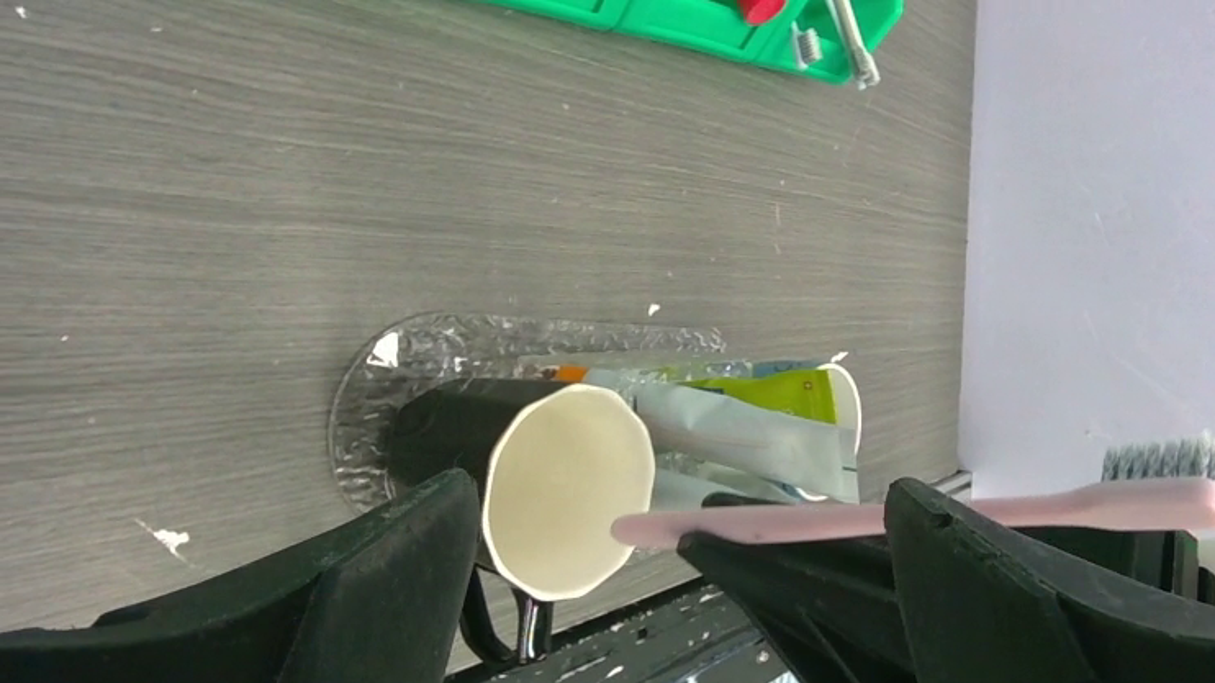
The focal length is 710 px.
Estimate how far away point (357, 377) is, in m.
0.322
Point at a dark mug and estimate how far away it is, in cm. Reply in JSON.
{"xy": [549, 441], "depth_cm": 26.8}
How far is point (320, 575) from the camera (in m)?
0.087
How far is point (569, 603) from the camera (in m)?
0.426
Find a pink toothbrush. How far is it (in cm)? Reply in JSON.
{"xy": [745, 524], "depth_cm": 20.6}
